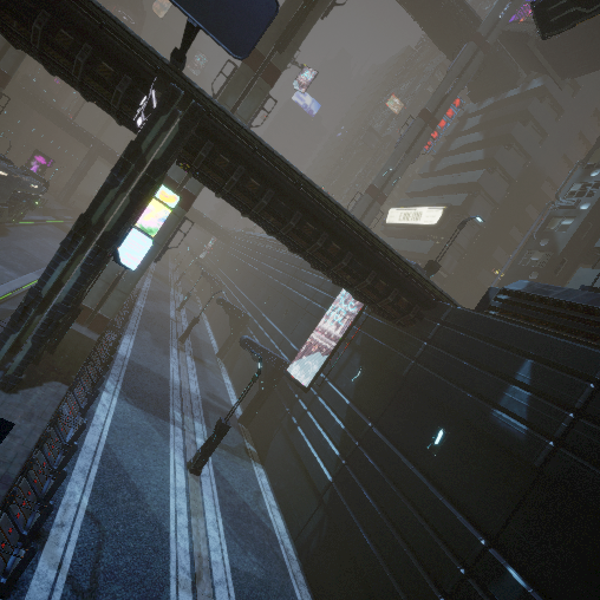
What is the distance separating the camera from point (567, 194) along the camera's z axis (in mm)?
29709

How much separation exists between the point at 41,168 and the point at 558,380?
5178 cm

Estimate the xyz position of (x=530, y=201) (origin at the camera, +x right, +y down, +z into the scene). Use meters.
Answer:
(24.75, -10.76, 42.82)

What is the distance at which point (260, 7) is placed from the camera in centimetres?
1014

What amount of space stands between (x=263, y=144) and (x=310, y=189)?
2606mm

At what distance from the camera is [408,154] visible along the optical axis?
1493 inches

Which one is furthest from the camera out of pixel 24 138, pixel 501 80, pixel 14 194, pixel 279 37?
pixel 24 138

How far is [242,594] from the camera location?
1176 centimetres

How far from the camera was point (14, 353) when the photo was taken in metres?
14.5

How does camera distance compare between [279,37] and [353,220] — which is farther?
[279,37]

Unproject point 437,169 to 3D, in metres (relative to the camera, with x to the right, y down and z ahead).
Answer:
(16.75, -16.17, 47.69)

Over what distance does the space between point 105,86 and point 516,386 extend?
16.0 meters

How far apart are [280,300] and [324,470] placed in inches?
692

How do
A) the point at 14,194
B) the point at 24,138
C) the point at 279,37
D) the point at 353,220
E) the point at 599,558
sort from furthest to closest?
the point at 24,138, the point at 14,194, the point at 279,37, the point at 353,220, the point at 599,558

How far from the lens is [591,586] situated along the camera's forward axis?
8.84 meters

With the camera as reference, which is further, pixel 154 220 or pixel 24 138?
pixel 24 138

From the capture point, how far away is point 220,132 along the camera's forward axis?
12456 mm

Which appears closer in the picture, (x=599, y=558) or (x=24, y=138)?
(x=599, y=558)

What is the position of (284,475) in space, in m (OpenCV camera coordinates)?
(-0.86, 8.67, 19.01)

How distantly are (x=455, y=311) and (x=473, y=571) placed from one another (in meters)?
8.70

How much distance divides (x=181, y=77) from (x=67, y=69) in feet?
12.0

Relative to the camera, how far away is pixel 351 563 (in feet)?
44.3

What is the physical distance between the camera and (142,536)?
36.3 ft
